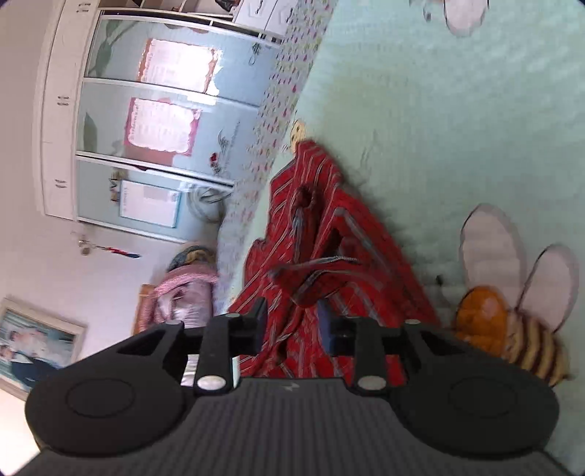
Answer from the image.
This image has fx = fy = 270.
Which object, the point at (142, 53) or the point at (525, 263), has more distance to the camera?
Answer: The point at (142, 53).
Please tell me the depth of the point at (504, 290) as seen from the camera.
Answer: 0.11 m.
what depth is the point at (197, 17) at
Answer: 1.37 m.
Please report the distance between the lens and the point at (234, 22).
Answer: 1.43 m.
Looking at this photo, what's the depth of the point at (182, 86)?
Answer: 1.67 m.
